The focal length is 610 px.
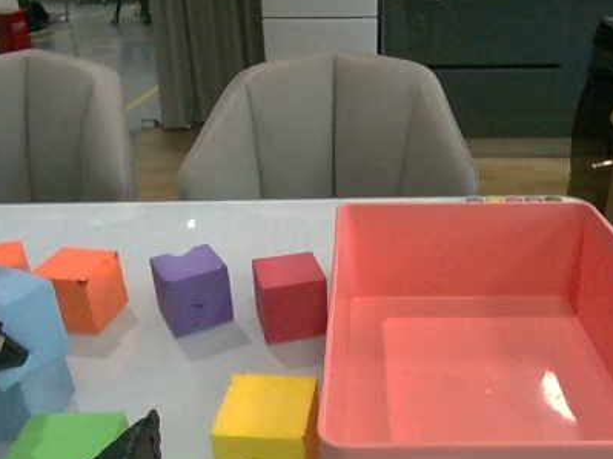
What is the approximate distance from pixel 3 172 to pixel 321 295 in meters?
0.815

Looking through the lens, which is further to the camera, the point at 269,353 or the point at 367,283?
the point at 367,283

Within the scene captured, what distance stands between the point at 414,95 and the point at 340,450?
0.830m

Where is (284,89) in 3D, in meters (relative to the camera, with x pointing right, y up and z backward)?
(-0.035, 0.237, -1.076)

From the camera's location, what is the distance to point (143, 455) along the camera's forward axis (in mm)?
91

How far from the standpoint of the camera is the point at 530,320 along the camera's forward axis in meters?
0.581

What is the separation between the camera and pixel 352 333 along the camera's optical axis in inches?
22.70

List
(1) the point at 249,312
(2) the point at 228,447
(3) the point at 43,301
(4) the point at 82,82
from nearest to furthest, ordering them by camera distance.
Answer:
(2) the point at 228,447, (3) the point at 43,301, (1) the point at 249,312, (4) the point at 82,82

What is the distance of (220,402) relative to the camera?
499 mm

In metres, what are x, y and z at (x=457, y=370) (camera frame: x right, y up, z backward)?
(0.131, -0.123, -0.518)

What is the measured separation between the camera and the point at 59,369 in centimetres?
49.0

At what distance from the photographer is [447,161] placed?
1.005m

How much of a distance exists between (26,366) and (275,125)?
2.335ft

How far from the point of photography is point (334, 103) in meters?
1.090

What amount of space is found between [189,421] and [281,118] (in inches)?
27.31

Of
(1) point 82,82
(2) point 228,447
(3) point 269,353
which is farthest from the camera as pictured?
(1) point 82,82

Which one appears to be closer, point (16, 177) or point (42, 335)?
point (42, 335)

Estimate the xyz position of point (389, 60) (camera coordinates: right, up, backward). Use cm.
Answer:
(14.5, 28.9, -107.9)

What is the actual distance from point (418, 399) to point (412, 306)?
0.140 metres

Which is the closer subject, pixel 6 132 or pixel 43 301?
pixel 43 301

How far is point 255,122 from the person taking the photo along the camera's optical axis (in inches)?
42.30

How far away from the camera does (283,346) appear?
56.7 cm

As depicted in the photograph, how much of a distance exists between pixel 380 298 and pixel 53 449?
1.165ft
